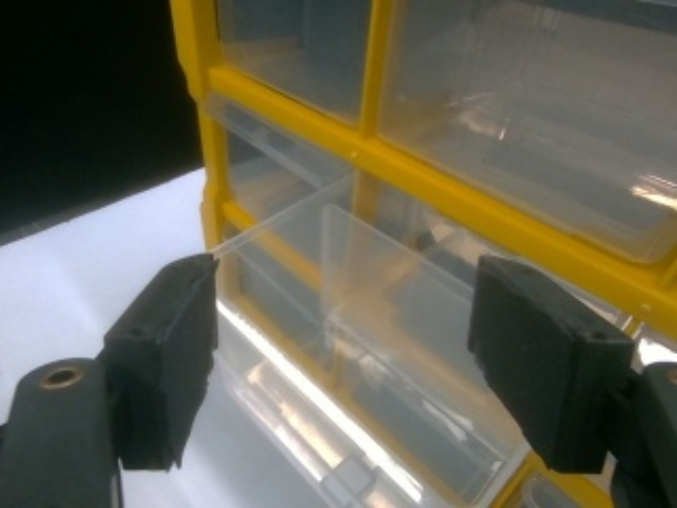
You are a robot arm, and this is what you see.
what depth is the spot at pixel (x=41, y=307) at
Measure in m.
Answer:
Approx. 0.389 metres.
Let me know the depth of the spot at pixel (x=656, y=291). Measure in m.
Answer:
Approx. 0.143 metres.
Depth reading at the spot at pixel (x=498, y=320) in m?
Answer:
Approx. 0.092 metres.
